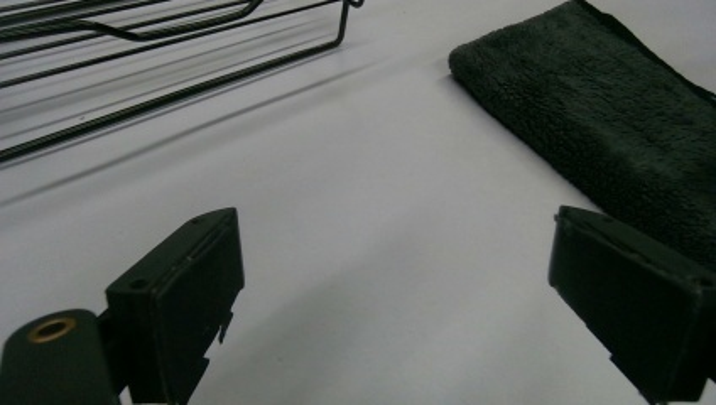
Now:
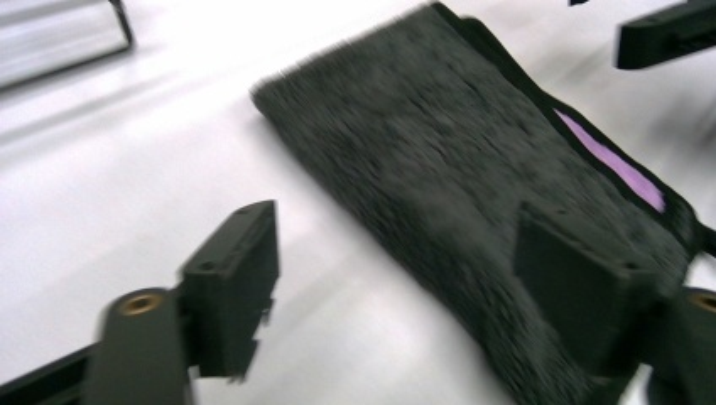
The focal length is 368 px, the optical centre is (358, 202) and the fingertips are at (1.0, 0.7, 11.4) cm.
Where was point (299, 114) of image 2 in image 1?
[493, 66]
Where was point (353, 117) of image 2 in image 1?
[532, 72]
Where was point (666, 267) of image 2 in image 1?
out of view
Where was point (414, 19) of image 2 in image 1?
[562, 11]
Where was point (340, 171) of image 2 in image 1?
[531, 105]
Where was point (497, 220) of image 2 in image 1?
[669, 149]
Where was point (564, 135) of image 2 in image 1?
[706, 99]
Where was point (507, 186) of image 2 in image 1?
[669, 129]
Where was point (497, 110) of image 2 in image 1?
[645, 78]
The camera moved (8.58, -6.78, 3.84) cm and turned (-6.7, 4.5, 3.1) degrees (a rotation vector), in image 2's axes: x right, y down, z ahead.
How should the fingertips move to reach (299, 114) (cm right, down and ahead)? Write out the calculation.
Same point in image 1: (493, 66)
Lens distortion: small
Without the rotation = (493, 66) rotated by (6.7, -4.5, -3.1) degrees = (458, 12)
Parallax in x = 458 - 299 = 159 px
Pixels from centre = 458 - 358 = 100 px
Depth = (focal length * move right - pixels from centre * move ahead) / parallax = (368 * 8.58 - 100 * 3.84) / 159 = (3157.44 - 384) / 159 = 2773.44 / 159 = 17.4 cm
Right of the camera = (x - centre x) * depth / focal length = (299 - 358) * 17.4 / 368 = -2.8 cm
Down from the camera = (y - centre y) * depth / focal length = (114 - 202) * 17.4 / 368 = -4.2 cm
Offset = (right, down, depth) - fingertips = (-2.8, -4.2, 17.4) - (1.0, 0.7, 11.4) = (-3.8, -4.9, 6.0) cm
Between the fingers? no
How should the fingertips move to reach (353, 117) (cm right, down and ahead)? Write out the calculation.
Same point in image 1: (532, 72)
Lens distortion: small
Without the rotation = (532, 72) rotated by (6.7, -4.5, -3.1) degrees = (497, 18)
Parallax in x = 497 - 353 = 144 px
Pixels from centre = 497 - 358 = 139 px
Depth = (focal length * move right - pixels from centre * move ahead) / parallax = (368 * 8.58 - 139 * 3.84) / 144 = (3157.44 - 533.76) / 144 = 2623.68 / 144 = 18.2 cm
Right of the camera = (x - centre x) * depth / focal length = (353 - 358) * 18.2 / 368 = -0.2 cm
Down from the camera = (y - centre y) * depth / focal length = (117 - 202) * 18.2 / 368 = -4.2 cm
Offset = (right, down, depth) - fingertips = (-0.2, -4.2, 18.2) - (1.0, 0.7, 11.4) = (-1.2, -4.9, 6.8) cm
Between the fingers? no
